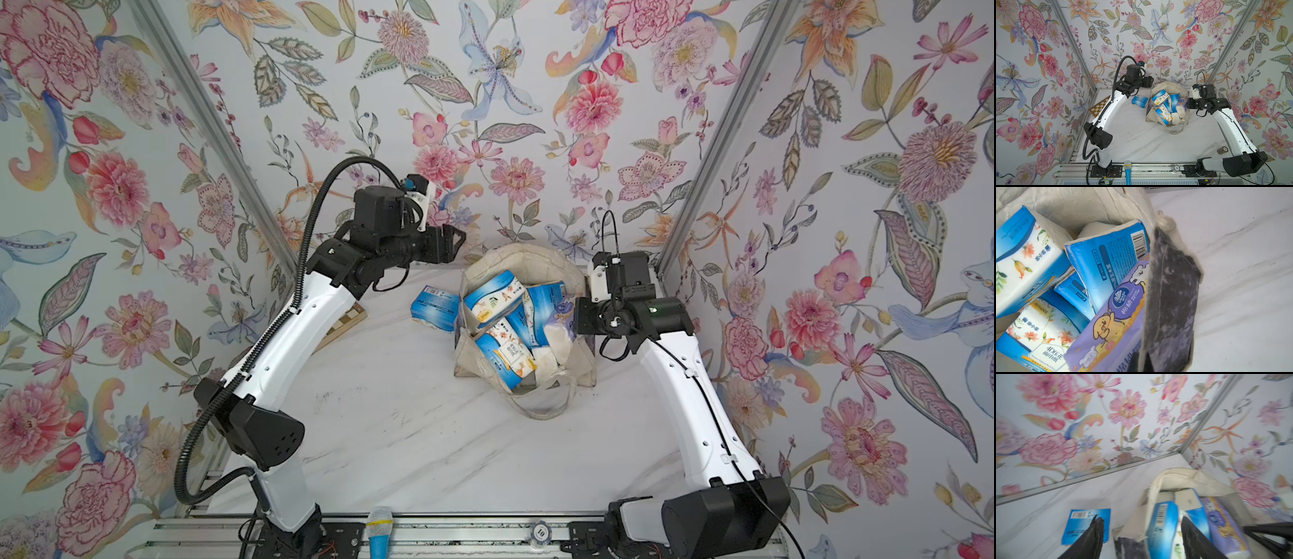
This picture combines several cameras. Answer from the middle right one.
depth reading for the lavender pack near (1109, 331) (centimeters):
11.0
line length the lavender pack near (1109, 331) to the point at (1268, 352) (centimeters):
36.9
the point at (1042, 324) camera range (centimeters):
18.7
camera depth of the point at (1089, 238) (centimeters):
13.2
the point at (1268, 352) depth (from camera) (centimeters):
29.9
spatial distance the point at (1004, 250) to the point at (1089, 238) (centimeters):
10.4
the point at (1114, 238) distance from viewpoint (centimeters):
14.1
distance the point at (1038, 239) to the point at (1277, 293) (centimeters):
46.4
